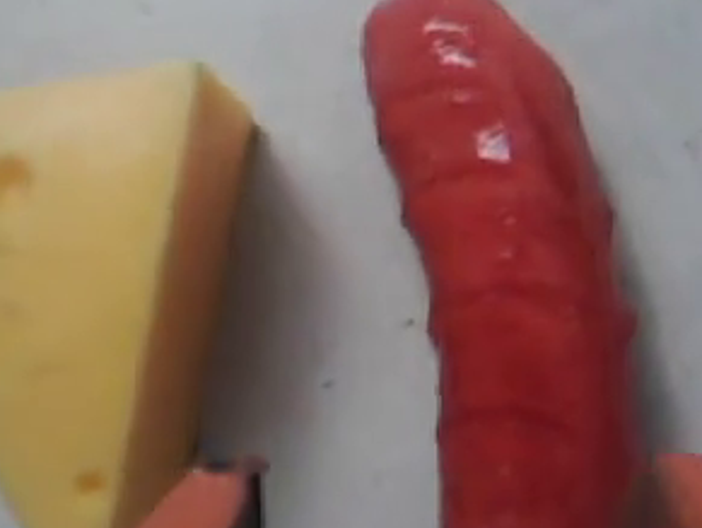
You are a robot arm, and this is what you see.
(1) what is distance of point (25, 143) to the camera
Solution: 158 millimeters
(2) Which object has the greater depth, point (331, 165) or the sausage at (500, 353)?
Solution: point (331, 165)
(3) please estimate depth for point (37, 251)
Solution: 156 millimeters
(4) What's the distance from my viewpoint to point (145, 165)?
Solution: 155 millimeters
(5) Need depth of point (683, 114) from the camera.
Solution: 181 millimeters
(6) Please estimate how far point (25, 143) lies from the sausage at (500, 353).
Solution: 67 millimeters
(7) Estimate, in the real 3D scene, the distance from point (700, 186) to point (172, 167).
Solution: 81 millimeters
